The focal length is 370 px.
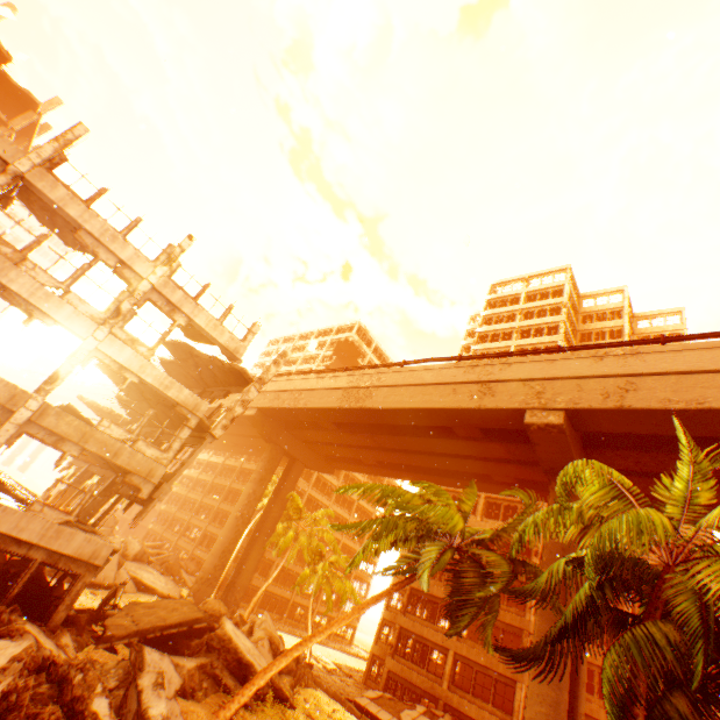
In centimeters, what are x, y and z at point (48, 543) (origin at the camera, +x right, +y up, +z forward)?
(-1004, -593, 1187)

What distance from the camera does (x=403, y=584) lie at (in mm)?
12870

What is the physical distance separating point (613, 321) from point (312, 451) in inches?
1480

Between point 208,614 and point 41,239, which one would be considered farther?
point 208,614

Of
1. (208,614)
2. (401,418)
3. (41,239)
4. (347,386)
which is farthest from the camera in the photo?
(347,386)

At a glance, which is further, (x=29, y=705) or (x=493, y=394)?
(x=493, y=394)

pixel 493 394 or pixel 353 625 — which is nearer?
pixel 493 394

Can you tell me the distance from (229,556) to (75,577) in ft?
62.7

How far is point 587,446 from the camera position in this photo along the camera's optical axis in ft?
60.7

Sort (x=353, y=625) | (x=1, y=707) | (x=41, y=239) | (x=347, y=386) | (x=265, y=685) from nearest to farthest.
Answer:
(x=1, y=707)
(x=41, y=239)
(x=265, y=685)
(x=347, y=386)
(x=353, y=625)

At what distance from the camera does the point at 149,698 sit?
9178 millimetres

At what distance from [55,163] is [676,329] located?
188ft

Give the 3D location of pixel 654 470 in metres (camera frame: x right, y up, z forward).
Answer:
(13.99, -5.28, 17.86)

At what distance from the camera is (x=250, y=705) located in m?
13.8

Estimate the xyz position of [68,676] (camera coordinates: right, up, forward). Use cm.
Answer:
(-674, -732, 852)

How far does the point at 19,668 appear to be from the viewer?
827 cm

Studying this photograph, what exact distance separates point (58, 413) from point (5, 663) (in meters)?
6.86

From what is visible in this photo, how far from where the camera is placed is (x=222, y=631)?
15252mm

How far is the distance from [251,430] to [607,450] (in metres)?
31.7

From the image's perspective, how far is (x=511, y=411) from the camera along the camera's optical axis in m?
18.3

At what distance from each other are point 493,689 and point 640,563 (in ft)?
80.3

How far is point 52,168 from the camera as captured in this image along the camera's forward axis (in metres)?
12.9

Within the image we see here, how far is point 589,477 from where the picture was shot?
9071 millimetres
